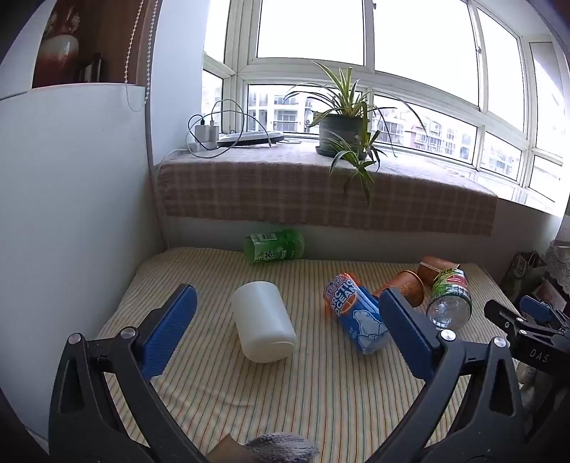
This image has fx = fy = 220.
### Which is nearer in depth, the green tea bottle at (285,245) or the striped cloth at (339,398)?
The striped cloth

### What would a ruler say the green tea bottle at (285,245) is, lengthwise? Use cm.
12.5 centimeters

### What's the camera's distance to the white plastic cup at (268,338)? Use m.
0.226 meters

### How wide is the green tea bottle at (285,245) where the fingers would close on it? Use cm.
5.7 centimeters

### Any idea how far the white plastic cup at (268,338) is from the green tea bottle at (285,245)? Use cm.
23.6 centimeters

